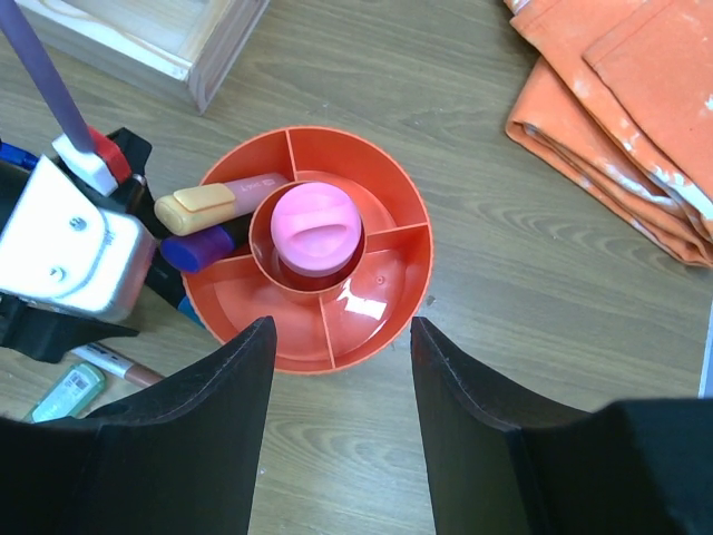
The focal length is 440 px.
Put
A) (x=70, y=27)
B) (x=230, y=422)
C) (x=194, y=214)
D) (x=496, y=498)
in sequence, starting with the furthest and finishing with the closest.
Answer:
(x=70, y=27), (x=194, y=214), (x=230, y=422), (x=496, y=498)

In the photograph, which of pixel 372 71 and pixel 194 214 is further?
pixel 372 71

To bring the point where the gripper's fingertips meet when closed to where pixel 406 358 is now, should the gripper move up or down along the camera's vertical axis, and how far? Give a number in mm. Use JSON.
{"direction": "down", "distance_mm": 51}

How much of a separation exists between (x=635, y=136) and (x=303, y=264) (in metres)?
0.323

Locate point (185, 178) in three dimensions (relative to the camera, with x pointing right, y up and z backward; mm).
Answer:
(-141, 73, -352)

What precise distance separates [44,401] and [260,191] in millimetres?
217

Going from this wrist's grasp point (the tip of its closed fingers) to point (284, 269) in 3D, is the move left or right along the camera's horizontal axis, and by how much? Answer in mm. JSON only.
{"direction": "left", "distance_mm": 32}

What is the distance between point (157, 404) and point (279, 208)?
0.130m

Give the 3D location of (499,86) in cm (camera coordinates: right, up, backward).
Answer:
(12.6, 16.5, -39.2)

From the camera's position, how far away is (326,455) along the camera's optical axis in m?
0.333

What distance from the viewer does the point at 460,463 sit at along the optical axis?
3.09 inches

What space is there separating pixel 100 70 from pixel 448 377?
0.399m

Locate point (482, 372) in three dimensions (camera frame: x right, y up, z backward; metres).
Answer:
(0.027, -0.022, -0.095)

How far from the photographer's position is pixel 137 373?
12.60 inches

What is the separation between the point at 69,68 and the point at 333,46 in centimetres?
21.9

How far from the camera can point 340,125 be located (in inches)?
14.63

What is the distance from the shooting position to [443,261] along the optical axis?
36.4 centimetres

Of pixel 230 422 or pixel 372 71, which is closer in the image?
pixel 230 422

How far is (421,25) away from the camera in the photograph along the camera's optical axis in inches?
15.49

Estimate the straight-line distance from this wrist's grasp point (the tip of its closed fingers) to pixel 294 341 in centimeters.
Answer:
17.5

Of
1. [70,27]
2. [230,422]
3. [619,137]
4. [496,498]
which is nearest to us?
[496,498]

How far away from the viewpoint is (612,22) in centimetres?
37.6

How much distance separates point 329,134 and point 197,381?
0.693ft

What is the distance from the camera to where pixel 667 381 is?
1.209ft

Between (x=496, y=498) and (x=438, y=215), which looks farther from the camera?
(x=438, y=215)

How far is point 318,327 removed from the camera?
1.052ft

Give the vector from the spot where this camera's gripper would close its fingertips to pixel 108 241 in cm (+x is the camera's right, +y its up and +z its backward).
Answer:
(-9.1, 3.1, -1.9)
